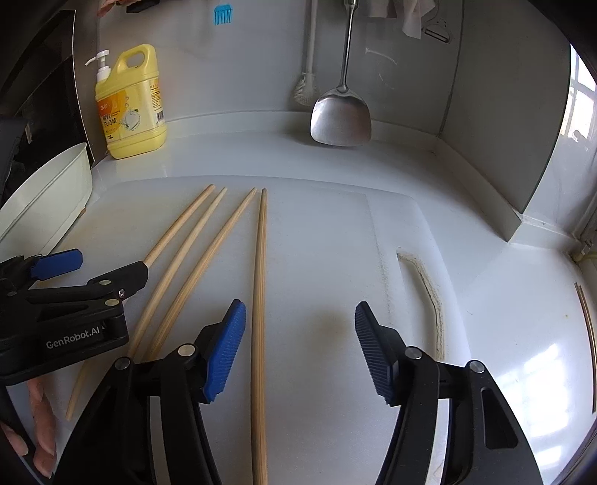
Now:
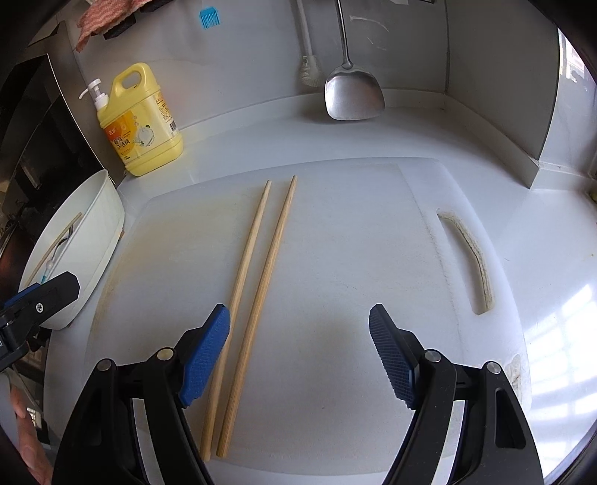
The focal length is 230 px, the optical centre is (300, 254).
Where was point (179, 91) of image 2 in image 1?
[176, 82]
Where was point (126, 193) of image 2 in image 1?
[102, 172]
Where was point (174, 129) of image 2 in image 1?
[160, 119]
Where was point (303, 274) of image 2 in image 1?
[227, 292]
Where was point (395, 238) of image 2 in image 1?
[341, 272]
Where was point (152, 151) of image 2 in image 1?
[134, 136]
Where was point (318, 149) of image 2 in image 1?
[289, 167]
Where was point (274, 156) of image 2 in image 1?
[243, 166]
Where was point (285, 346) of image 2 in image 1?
hidden
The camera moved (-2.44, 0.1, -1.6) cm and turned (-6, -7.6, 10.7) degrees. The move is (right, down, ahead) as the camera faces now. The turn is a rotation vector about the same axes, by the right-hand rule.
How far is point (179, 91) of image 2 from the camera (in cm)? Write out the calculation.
Match in image 1: (176, 82)
Lens distortion: too large to triangulate
Estimated depth ≈ 31.1 cm
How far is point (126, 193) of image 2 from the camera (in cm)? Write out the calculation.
Match in image 1: (102, 172)
Lens distortion: too large to triangulate
Estimated depth ≈ 34.5 cm
